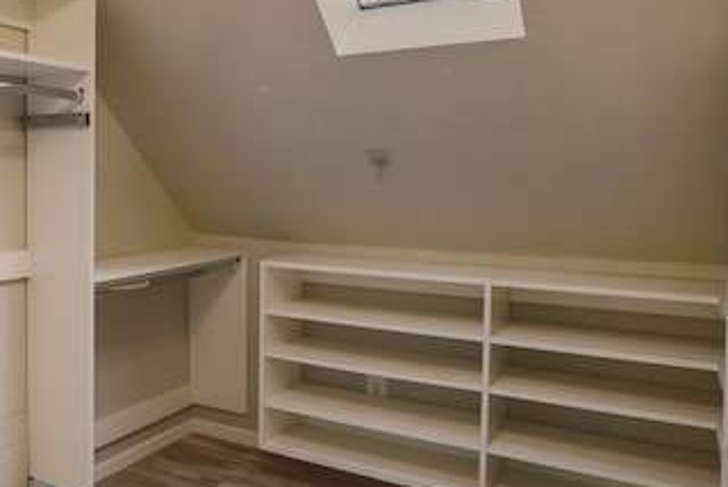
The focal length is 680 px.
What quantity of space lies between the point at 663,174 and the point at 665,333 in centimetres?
68

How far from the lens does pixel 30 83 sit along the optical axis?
94.3 inches

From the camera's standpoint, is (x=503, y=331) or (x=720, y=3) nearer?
(x=720, y=3)

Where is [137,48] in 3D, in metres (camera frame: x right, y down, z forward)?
(-0.93, -0.80, 2.64)

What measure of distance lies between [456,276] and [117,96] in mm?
1664

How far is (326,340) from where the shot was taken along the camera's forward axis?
3.32 m

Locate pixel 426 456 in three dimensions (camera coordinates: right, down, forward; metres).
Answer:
(0.24, 0.90, 3.06)

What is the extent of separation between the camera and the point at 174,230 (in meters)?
3.51

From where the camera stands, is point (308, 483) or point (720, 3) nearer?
point (720, 3)

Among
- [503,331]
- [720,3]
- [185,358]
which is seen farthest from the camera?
[185,358]

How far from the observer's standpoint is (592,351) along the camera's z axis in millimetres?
2574

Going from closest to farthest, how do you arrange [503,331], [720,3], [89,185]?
1. [720,3]
2. [89,185]
3. [503,331]

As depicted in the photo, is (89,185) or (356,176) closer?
(89,185)

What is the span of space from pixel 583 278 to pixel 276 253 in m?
1.43

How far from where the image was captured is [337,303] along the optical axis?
324cm

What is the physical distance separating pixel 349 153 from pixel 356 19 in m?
0.56

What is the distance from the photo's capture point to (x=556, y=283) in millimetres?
2613

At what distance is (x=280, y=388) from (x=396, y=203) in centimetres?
103

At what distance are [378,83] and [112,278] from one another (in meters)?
1.26

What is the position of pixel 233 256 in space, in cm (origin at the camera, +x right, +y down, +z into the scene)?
(-66, 6, 336)

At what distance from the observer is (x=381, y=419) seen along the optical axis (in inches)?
117

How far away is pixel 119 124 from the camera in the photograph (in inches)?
120

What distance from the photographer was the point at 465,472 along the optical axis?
293 centimetres
